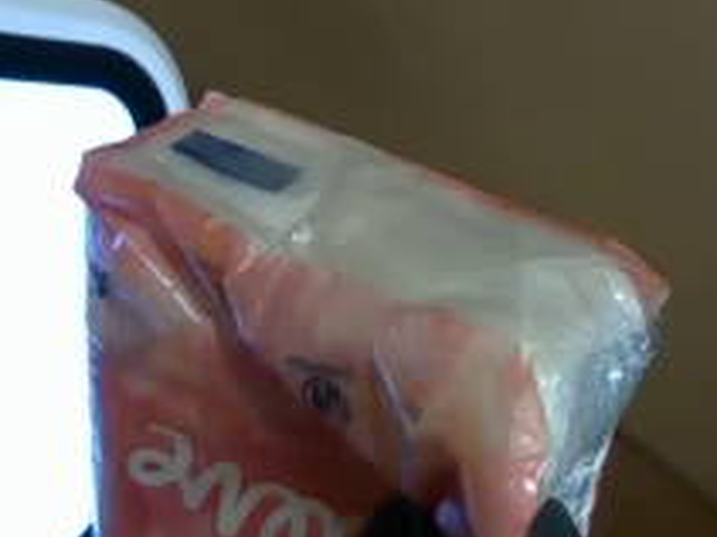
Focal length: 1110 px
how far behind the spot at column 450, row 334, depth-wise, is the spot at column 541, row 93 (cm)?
Approx. 17.7 cm.
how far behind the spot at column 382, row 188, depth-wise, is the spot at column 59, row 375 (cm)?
Approx. 8.0 cm.
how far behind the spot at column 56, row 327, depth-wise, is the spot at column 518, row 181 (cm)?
Approx. 12.1 cm.
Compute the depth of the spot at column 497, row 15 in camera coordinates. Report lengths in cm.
Approx. 23.6 cm.
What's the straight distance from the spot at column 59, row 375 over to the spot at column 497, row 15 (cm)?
Approx. 12.0 cm.
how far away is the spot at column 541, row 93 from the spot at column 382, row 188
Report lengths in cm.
Approx. 17.0 cm.
